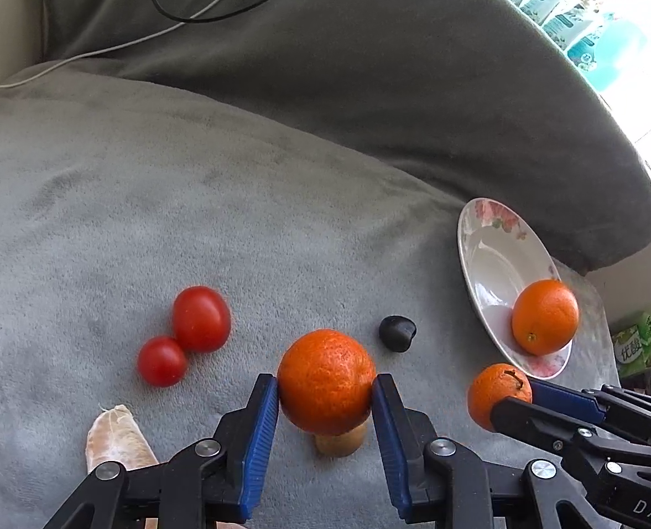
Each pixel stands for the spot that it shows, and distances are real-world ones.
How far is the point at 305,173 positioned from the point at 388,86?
0.378 ft

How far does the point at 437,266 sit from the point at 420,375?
96mm

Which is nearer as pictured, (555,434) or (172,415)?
(555,434)

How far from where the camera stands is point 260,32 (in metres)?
0.227

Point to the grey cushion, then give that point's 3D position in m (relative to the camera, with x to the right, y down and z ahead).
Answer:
(56,238), at (-0.154, -0.019, 0.150)

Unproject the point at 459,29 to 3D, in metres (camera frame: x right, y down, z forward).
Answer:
(0.105, -0.192, 0.210)

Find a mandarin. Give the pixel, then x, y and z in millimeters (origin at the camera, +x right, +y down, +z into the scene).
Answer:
(326, 380), at (0, 39, 110)

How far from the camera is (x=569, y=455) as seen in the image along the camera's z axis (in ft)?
0.317

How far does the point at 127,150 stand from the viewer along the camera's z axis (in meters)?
0.194

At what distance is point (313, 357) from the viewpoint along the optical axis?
11.5cm

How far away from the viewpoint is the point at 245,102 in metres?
0.277

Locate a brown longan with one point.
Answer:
(340, 440)

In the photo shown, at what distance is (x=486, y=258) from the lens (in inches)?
11.67

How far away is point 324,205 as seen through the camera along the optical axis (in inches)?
9.63

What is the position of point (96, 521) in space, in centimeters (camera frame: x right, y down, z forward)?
(-4.9, 5.2, 4.3)

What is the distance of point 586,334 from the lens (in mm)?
356

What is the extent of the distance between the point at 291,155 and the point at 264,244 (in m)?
0.086

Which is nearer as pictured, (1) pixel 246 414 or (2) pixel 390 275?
(1) pixel 246 414

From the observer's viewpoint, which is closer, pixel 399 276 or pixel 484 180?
pixel 399 276

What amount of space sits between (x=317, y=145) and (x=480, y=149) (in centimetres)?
17.0
